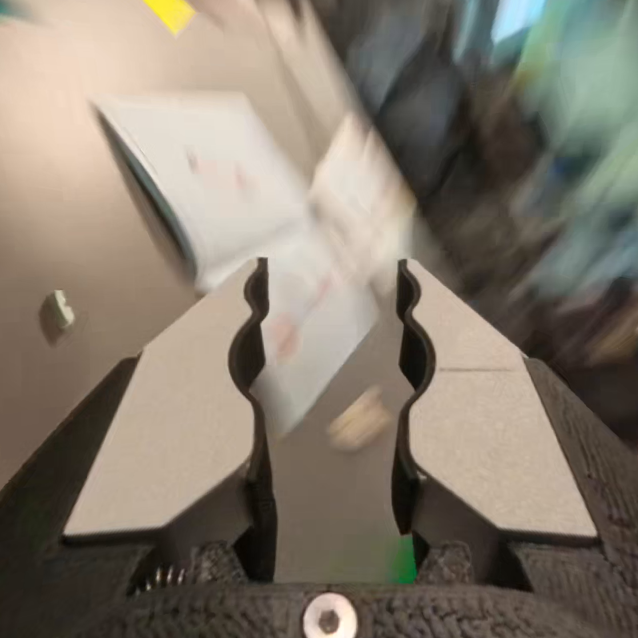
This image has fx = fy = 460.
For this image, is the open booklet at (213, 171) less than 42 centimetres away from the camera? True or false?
True.

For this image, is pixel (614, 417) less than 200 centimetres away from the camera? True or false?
False.

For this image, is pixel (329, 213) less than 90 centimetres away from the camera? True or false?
True.

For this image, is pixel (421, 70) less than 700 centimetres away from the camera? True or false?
True.

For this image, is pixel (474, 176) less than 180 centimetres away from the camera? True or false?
False.

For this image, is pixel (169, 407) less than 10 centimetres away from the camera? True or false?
True.

